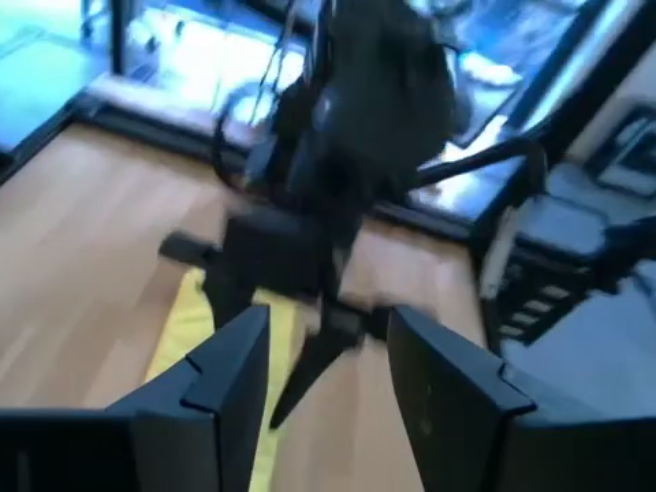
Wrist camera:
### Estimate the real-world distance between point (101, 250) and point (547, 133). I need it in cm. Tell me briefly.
As the crow flies, point (101, 250) to point (547, 133) is 62.6 cm.

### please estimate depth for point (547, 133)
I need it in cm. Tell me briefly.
Point (547, 133) appears at a camera distance of 64.1 cm.

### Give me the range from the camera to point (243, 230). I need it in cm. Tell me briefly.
The distance between the lens and point (243, 230) is 23.4 cm.

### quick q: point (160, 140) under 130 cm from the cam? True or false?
true

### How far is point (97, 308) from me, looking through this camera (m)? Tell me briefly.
The z-distance from the camera to point (97, 308) is 0.495 m.

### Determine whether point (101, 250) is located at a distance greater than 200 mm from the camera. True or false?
true

